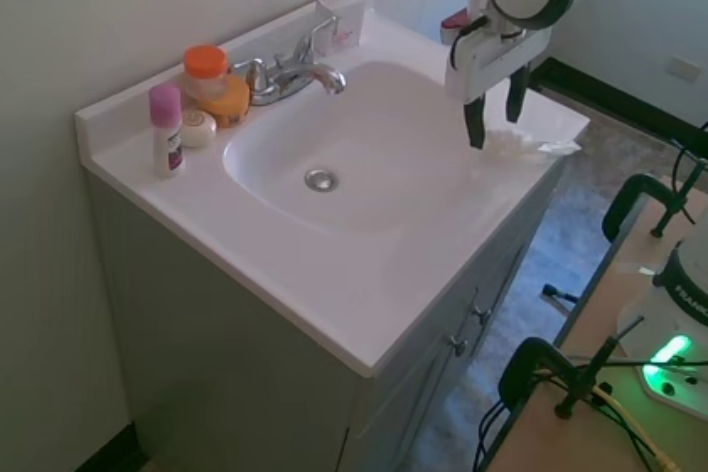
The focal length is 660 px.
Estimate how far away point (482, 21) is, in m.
0.831
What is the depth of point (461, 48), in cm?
81.7
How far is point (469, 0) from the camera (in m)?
0.843
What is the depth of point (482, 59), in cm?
84.2
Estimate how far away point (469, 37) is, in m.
0.823
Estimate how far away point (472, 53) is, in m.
0.816
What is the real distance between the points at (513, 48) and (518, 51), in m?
0.016
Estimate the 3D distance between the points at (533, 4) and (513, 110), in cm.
31.1
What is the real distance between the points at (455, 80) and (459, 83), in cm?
0.6
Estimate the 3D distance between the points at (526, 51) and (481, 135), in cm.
13.0
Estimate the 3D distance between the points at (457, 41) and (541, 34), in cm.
18.0
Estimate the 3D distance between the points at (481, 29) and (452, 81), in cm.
7.4
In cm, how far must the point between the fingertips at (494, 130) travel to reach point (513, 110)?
4.4
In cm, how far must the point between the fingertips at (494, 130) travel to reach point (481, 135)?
5.6
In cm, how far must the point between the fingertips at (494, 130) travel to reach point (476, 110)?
8.7
